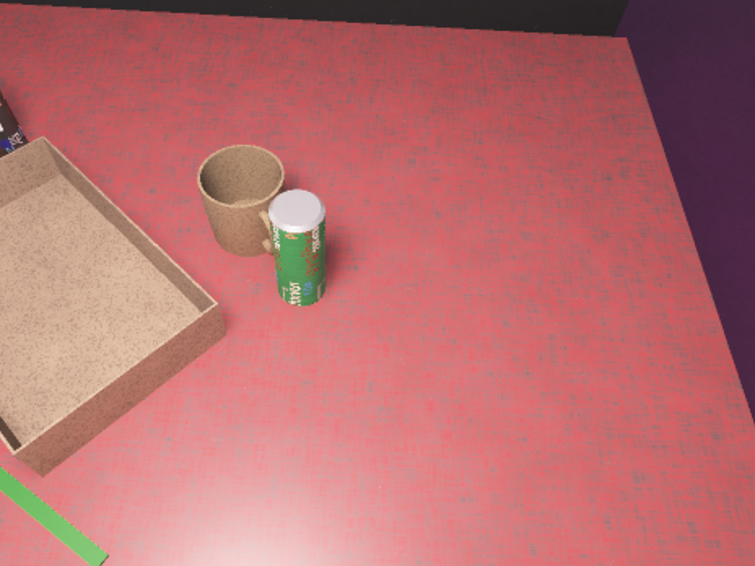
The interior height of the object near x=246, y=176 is 81 millimetres.
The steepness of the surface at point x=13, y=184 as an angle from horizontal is 90°.
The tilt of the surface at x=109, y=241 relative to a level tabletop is 0°.
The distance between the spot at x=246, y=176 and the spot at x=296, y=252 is 176 millimetres.
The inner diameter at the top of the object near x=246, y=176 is 86 millimetres.
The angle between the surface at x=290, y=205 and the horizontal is 0°.
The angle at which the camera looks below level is 55°.
